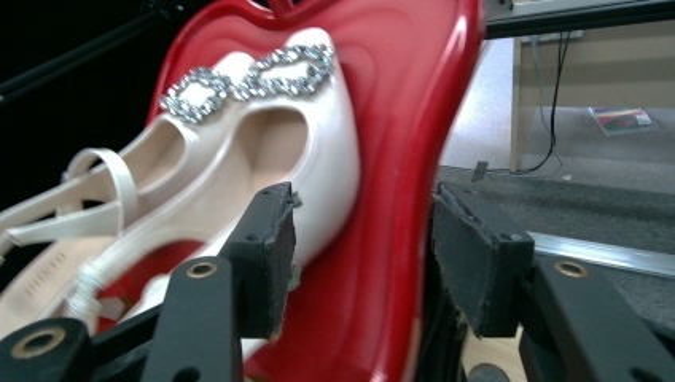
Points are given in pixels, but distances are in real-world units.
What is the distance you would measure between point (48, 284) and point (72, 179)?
6.6cm

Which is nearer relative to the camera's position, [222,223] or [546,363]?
[546,363]

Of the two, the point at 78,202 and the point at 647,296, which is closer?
the point at 78,202

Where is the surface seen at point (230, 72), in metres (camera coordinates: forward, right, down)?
(0.229, -0.071, -0.078)

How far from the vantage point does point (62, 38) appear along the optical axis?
37.65 inches

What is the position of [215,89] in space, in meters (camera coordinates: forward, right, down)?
(0.221, -0.077, -0.064)

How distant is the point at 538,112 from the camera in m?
1.419

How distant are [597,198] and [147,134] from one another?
156.2 cm

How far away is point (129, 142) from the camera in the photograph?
1.155 metres

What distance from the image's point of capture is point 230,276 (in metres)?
0.067

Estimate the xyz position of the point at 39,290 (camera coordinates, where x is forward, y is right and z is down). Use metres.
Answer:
(0.205, -0.178, 0.060)

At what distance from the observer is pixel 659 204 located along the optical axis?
1223 millimetres

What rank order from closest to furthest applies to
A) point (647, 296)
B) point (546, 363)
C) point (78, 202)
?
point (546, 363)
point (78, 202)
point (647, 296)

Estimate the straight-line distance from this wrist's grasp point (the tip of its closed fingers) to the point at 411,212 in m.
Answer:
0.061

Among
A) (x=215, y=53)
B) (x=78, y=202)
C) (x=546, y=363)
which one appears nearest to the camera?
(x=546, y=363)

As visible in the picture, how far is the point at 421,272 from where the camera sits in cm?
16.1

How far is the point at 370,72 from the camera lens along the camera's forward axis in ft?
0.689

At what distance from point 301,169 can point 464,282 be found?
92 mm

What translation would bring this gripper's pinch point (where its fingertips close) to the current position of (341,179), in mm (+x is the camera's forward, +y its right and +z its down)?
(56, -7, -12)

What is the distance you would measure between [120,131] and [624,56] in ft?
5.331

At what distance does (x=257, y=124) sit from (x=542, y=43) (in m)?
1.281

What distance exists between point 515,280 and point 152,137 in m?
0.253

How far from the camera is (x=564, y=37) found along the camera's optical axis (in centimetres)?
110.7

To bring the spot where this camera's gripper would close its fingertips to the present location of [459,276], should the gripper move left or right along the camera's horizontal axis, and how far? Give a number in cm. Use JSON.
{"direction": "right", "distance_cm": 2.2}

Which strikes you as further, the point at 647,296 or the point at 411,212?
the point at 647,296

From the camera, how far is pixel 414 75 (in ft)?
0.630

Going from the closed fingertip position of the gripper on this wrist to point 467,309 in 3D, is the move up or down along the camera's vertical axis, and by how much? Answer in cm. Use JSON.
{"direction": "down", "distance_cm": 2.2}
